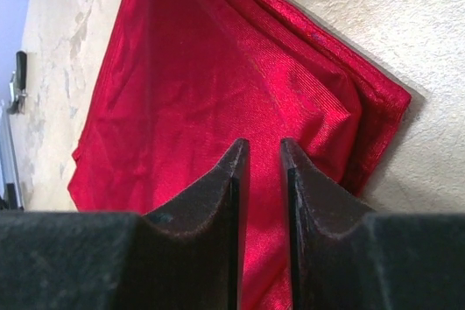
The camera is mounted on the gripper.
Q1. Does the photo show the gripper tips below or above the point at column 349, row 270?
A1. above

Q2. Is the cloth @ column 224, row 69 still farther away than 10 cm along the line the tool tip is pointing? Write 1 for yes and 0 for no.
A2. 0

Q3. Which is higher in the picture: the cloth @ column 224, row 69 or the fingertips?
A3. the cloth @ column 224, row 69

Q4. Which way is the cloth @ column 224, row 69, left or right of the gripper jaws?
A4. left

